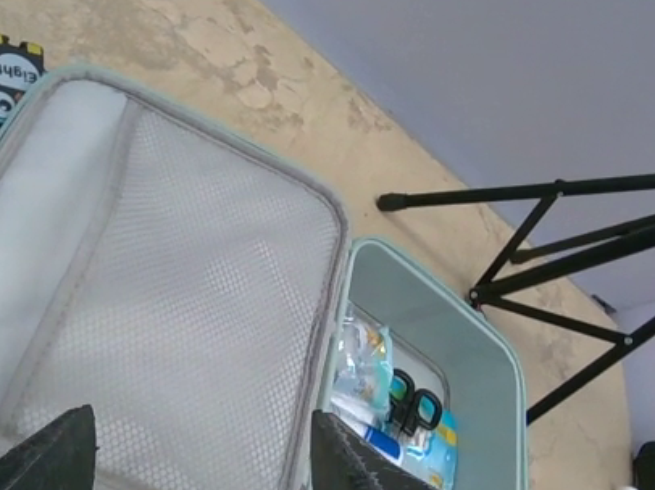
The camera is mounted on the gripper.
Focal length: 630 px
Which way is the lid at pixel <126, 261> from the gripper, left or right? Left
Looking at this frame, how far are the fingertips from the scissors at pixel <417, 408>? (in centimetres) 41.0 centimeters
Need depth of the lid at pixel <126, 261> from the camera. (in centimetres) 35.2 centimeters
